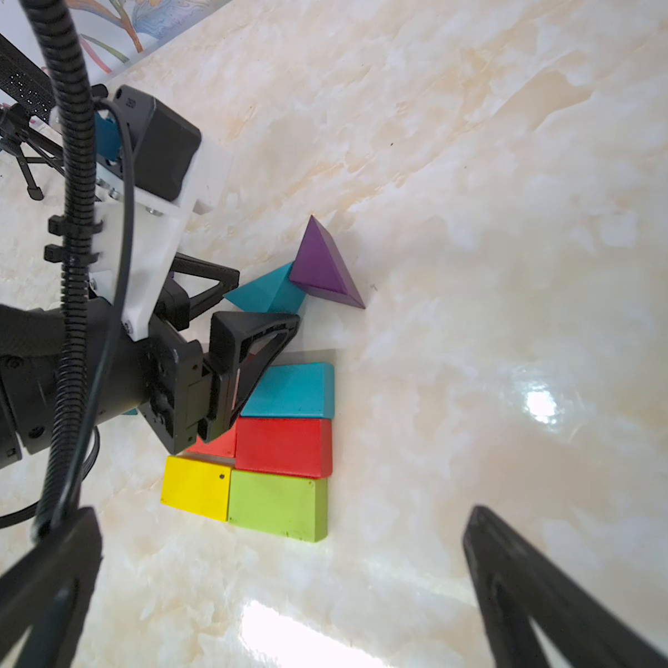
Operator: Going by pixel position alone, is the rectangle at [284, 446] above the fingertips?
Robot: yes
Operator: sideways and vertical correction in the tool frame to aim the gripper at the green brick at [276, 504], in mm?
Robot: left by 4, then down by 97
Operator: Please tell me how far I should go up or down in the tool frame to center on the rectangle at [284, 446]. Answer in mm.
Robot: down by 74
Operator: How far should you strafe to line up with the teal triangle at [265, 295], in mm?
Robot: left by 12
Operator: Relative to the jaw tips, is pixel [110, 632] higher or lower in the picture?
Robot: lower
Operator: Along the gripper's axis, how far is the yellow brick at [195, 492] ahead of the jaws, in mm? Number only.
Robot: 112
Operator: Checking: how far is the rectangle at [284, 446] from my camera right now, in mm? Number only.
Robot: 222
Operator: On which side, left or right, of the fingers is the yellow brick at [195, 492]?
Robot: left
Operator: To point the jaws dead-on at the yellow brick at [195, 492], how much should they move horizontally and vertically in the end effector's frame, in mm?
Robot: left by 59, then down by 119
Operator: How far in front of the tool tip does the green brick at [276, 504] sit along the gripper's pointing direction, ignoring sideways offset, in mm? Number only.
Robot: 86
